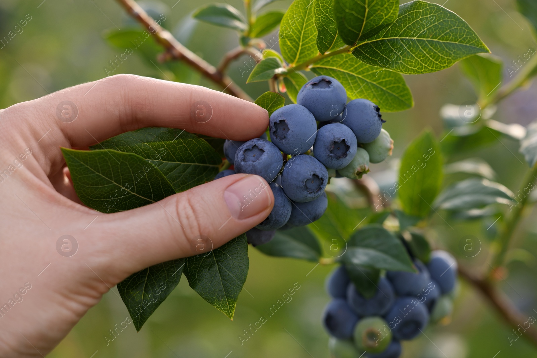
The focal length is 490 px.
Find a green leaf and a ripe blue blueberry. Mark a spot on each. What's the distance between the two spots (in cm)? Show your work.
Green leaf: pixel (169, 154), depth ≈ 16.0 cm
Ripe blue blueberry: pixel (292, 129), depth ≈ 15.0 cm
Difference in the image plane ≈ 4.1 cm
Depth difference = 16.0 - 15.0 = 1.0 cm
Total distance = sqrt(difference in the image plane^2 + depth difference^2) = sqrt(4.1^2 + 1.0^2) = 4.2 cm
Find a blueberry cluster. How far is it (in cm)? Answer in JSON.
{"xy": [310, 153], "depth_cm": 16.4}
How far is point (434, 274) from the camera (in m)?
0.228
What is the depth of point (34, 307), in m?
0.159
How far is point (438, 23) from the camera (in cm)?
15.1
